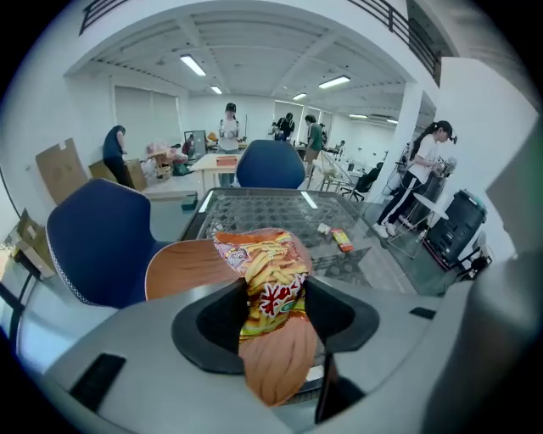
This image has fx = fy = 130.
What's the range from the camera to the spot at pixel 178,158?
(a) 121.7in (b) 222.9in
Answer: (a)
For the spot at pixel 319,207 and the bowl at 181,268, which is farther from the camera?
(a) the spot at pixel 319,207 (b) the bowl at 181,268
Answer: (a)
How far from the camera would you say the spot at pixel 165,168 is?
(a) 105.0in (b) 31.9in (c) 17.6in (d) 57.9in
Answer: (a)
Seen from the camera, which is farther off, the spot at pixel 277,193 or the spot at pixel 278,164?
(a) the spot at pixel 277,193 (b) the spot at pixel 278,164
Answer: (b)
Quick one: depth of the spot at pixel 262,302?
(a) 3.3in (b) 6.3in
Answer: (a)
